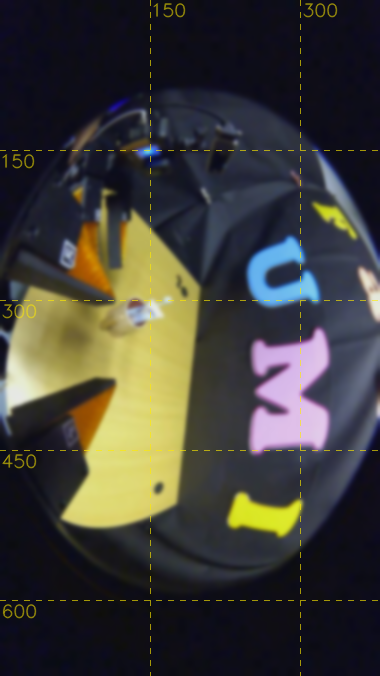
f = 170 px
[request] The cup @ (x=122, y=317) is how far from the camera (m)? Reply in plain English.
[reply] The distance between the camera and the cup @ (x=122, y=317) comes out to 0.363 meters.
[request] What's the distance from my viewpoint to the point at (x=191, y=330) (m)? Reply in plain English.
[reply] The estimated depth of the point at (x=191, y=330) from the camera is 0.805 meters.
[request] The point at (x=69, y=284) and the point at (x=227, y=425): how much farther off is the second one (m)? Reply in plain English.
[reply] Seen from the camera, the point at (x=227, y=425) lies further off than the point at (x=69, y=284) by about 0.431 meters.
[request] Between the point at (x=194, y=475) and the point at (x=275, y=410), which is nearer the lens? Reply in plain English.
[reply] For the point at (x=275, y=410) versus the point at (x=194, y=475), closer to the camera is the point at (x=275, y=410).
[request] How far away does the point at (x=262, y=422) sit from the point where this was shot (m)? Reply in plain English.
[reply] The point at (x=262, y=422) appears at a camera distance of 0.423 meters.
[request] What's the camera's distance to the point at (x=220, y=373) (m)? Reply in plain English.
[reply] In camera coordinates, the point at (x=220, y=373) has a depth of 0.612 meters.
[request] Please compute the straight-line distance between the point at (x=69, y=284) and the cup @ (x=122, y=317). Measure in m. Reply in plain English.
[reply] Going straight from the point at (x=69, y=284) to the cup @ (x=122, y=317) covers 0.302 meters.
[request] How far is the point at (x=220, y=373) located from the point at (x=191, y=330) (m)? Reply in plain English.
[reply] The point at (x=220, y=373) and the point at (x=191, y=330) are 0.278 meters apart.
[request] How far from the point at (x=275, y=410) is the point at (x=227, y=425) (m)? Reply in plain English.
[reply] From the point at (x=227, y=425) to the point at (x=275, y=410) it is 0.191 meters.
